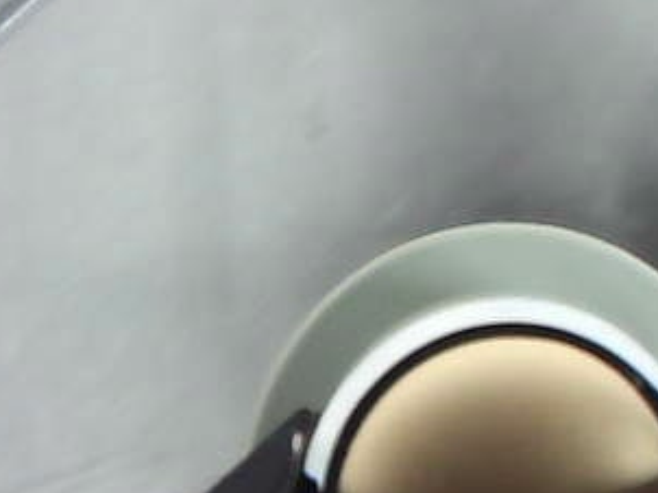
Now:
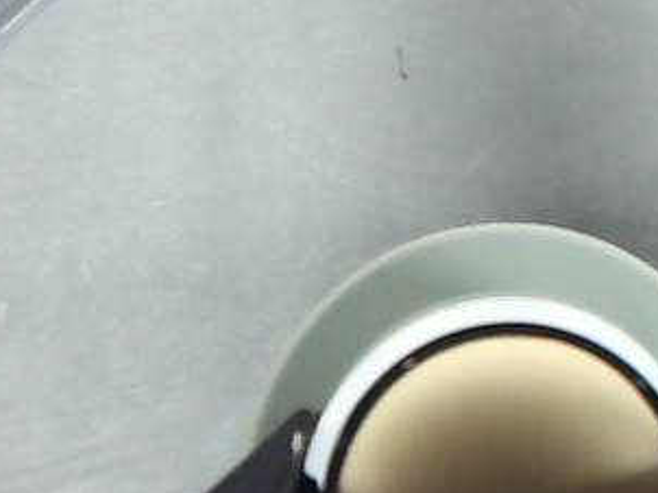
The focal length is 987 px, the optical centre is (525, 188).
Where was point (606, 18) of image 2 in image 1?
[515, 61]
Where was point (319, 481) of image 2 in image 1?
on the gripper
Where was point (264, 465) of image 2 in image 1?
on the gripper
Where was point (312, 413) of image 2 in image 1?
on the gripper
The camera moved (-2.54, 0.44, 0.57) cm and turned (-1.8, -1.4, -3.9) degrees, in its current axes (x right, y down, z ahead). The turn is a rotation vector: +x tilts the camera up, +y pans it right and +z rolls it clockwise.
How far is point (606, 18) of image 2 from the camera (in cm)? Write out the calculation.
In image 1: (515, 61)
Lens distortion: small
Without the rotation = (515, 61) rotated by (1.8, 1.4, 3.9) degrees = (549, 30)
Parallax in x = 549 − 606 = -57 px
Pixels from centre = 549 − 525 = 24 px
Depth = (focal length × move right − pixels from centre × move ahead) ÷ parallax = (987 × (-2.54) − 24 × 0.57) ÷ (-57) = (-2506.98 − 13.68) ÷ (-57) = -2520.66 ÷ (-57) = 44.2 cm
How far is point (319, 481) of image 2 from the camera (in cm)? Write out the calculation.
In image 1: it moves with the camera, so can't triangulate
Depth by eye ≈ 10.7 cm
